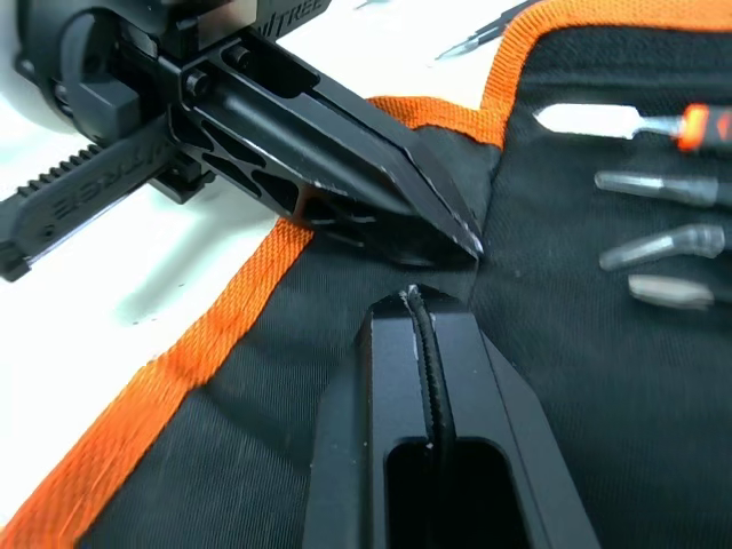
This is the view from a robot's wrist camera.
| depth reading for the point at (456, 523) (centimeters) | 6.1 |
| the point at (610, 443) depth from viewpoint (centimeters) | 8.4 |
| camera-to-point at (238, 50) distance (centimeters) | 10.2 |
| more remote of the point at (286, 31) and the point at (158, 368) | point at (286, 31) |
